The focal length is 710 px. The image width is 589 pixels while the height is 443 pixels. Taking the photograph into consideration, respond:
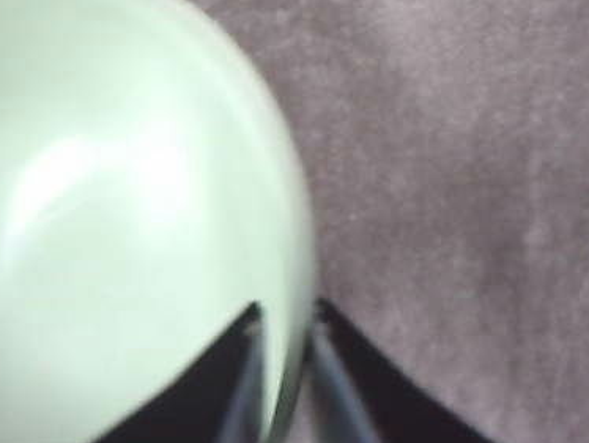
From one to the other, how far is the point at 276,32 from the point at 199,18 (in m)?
0.02

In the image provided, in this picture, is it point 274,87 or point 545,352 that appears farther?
point 274,87

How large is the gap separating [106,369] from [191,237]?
0.04 meters

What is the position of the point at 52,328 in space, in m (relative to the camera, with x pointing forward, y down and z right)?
(0.183, 0.027, -0.062)

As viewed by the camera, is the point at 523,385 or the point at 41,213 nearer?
the point at 523,385

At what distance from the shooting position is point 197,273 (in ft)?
0.57

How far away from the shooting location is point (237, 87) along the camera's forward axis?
6.62 inches

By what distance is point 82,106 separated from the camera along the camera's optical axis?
0.585ft

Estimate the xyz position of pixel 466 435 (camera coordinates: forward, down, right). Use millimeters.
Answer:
(87, 26, 21)

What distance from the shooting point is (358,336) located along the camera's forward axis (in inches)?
4.54

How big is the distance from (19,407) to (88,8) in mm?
99

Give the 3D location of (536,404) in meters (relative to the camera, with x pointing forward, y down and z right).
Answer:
(0.162, 0.041, 0.054)

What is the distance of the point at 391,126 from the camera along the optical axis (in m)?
0.18

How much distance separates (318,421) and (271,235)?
52mm

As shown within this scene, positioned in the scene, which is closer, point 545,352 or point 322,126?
point 545,352

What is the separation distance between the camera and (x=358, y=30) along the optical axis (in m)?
0.19

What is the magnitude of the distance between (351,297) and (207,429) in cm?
9.4

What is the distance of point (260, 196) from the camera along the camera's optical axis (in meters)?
0.16

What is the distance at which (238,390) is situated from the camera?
98 mm

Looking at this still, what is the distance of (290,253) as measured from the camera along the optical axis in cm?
16.4

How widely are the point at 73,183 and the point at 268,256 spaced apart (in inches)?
2.34
